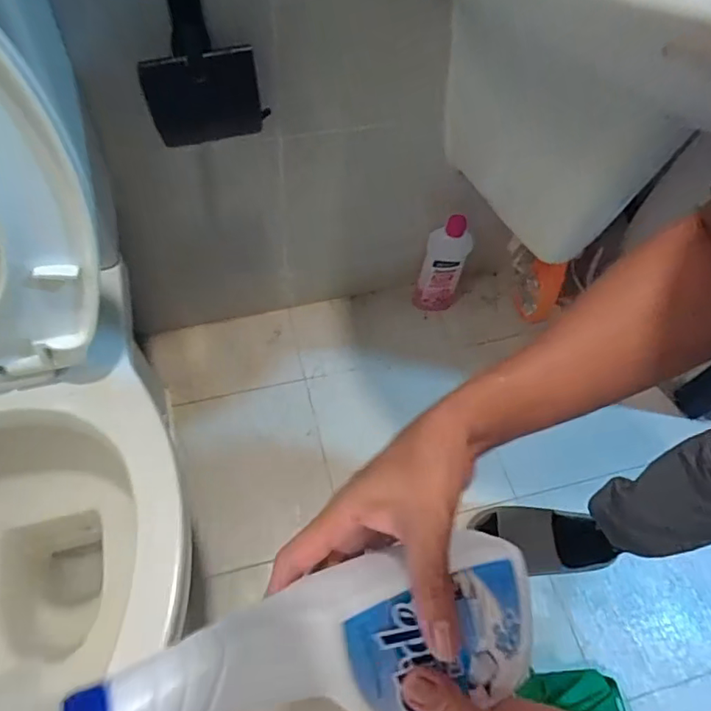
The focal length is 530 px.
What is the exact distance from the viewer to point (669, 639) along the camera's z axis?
0.831 meters

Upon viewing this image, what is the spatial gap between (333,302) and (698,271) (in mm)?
813

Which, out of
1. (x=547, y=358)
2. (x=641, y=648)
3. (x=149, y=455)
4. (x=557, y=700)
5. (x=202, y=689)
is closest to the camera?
(x=202, y=689)

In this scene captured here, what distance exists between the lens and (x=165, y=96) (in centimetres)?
56.4

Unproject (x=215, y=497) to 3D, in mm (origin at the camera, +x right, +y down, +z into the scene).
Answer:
(-224, 226, 847)

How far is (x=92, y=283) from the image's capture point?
46.3cm

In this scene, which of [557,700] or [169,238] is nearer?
[557,700]

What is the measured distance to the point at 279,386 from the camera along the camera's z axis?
0.982 metres

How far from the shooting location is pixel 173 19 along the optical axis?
1.795 feet

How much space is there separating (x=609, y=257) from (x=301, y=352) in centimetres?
58.4

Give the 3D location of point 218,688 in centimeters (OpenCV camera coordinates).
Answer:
(-6.0, 14.4, 23.3)

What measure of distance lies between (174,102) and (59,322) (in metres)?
0.279

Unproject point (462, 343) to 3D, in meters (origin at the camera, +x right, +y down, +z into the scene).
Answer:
(0.212, -0.025, 1.062)

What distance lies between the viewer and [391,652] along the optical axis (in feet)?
0.865

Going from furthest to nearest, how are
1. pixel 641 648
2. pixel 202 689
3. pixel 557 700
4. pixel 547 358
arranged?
pixel 641 648, pixel 557 700, pixel 547 358, pixel 202 689

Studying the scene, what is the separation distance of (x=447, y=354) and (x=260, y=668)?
849 millimetres

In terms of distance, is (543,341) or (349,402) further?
(349,402)

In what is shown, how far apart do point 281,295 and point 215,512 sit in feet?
1.402

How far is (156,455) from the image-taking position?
567 millimetres

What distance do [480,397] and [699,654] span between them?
2.597 ft

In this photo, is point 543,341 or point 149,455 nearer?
point 543,341

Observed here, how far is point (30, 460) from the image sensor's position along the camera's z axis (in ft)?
2.064

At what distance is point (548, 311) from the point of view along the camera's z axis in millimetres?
1079
